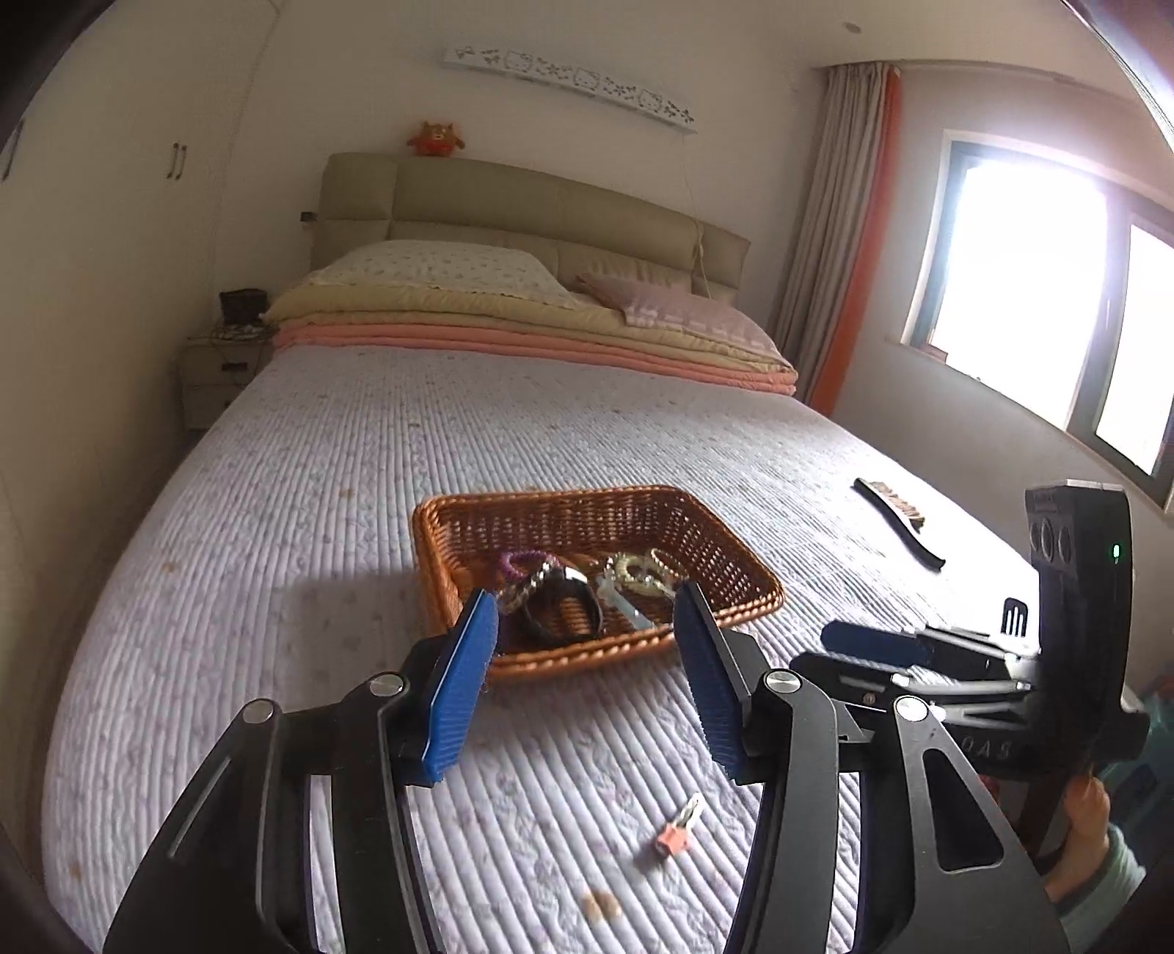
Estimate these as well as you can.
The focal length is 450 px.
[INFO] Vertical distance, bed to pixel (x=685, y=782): 0.0 in
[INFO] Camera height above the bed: 10.7 in
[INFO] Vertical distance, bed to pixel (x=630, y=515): 1.7 in
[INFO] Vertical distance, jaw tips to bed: 7.1 in
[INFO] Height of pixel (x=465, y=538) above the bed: 1.1 in
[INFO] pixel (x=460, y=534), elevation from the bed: 1.3 in
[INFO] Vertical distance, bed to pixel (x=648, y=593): 1.0 in
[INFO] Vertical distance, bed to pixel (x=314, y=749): 7.5 in
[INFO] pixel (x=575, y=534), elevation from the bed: 1.1 in
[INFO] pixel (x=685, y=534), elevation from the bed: 1.5 in
